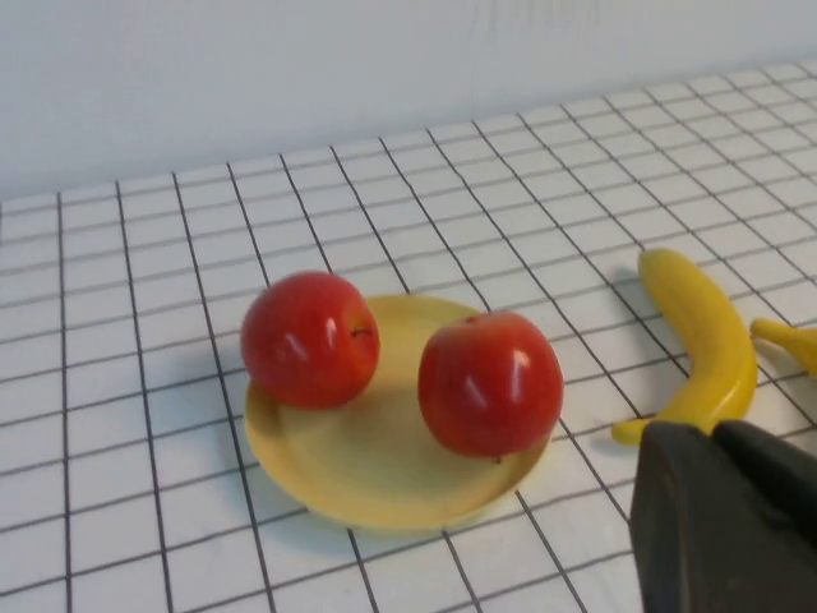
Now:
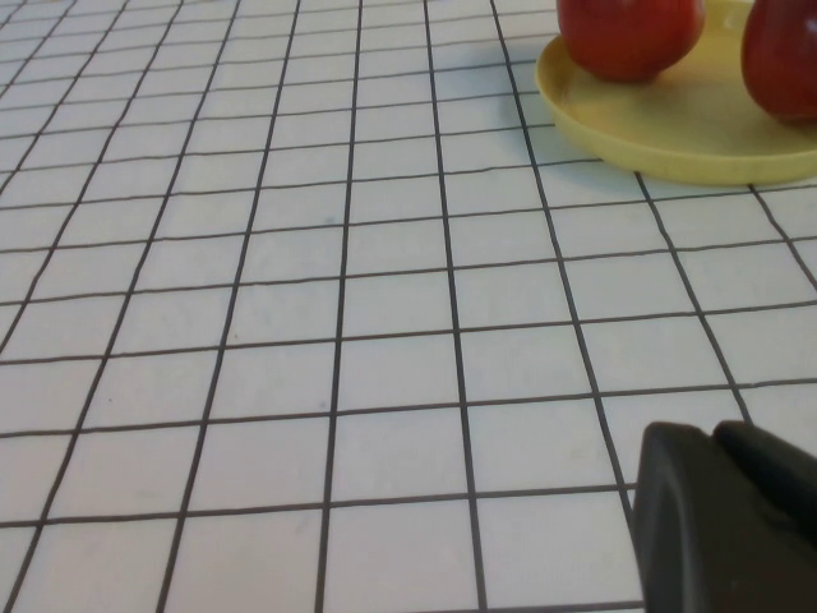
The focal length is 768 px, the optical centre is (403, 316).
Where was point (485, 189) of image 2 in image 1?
[209, 567]
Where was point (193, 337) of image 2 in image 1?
out of view
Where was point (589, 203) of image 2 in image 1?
[307, 574]
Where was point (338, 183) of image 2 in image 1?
[56, 581]
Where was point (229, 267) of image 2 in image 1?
out of view
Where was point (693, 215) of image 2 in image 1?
[398, 577]
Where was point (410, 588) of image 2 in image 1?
out of view
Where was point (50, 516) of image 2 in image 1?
out of view
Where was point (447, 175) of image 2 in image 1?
[170, 552]
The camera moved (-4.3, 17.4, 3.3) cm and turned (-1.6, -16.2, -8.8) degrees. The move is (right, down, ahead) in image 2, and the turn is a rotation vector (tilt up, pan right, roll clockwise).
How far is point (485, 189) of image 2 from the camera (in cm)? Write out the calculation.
In image 1: (209, 567)
Lens distortion: small
Without the rotation = (209, 567) rotated by (1.6, 16.2, 8.8) degrees = (397, 520)
Disparity in y = 520 − 189 = 331 px
Pixels from centre = 520 − 316 = 204 px
Depth = (focal length × move down − pixels from centre × move ahead) / disparity = (768 × 17.4 − 204 × 3.3) / 331 = (13363.2 − 673.2) / 331 = 12690 / 331 = 38.3 cm
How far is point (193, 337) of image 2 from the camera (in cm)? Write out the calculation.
In image 1: out of view, so can't triangulate
Depth by eye ≈ 32.8 cm
